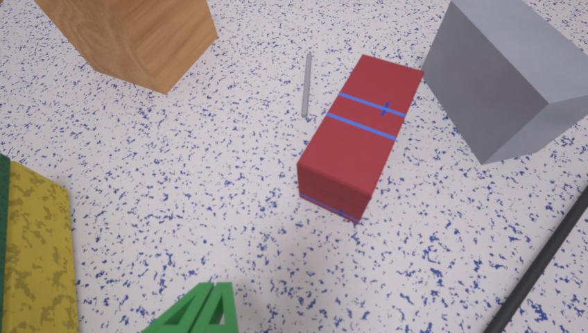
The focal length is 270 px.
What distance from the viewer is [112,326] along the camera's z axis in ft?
0.353

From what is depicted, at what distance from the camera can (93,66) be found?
0.182 meters

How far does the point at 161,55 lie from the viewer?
158 mm

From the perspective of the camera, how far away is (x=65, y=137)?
0.158 metres

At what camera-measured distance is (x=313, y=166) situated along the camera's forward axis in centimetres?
10.1

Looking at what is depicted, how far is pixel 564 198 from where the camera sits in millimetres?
124

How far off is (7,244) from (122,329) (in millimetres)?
51

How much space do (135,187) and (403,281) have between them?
134 millimetres

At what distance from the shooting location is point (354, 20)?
7.84 inches

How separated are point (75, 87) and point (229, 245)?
15.7 centimetres

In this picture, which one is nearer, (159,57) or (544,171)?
(544,171)

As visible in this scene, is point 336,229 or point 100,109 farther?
point 100,109

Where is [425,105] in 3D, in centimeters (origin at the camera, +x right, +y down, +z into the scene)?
(7.6, -3.5, 15.5)

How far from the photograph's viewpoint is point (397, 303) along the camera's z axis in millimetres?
106

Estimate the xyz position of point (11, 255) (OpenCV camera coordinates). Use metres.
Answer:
(-0.098, 0.031, 0.094)

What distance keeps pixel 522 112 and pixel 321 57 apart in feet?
0.380

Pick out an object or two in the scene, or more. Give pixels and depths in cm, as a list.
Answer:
- block (505,78): 11.1 cm
- box (357,137): 10.6 cm

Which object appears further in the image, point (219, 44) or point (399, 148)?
point (219, 44)
